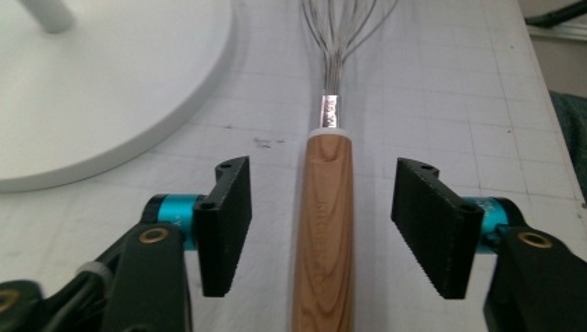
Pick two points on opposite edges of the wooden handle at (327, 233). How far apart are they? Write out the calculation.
Physical span ~ 2.2 cm
Endpoints: (299, 232), (351, 234)
Apparent span = sqrt((351 - 299)**2 + (234 - 232)**2) = 52 px
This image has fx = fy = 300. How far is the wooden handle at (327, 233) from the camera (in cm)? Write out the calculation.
Distance from the camera = focal length * physical span / apparent span = 300 * 2.2 / 52 = 12.7 cm
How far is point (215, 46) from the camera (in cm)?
17.5
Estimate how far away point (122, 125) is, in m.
0.15
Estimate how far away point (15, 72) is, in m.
0.17
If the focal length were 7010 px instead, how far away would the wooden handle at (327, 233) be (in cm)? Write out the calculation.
Distance from the camera = focal length * physical span / apparent span = 7010 * 2.2 / 52 = 296.6 cm
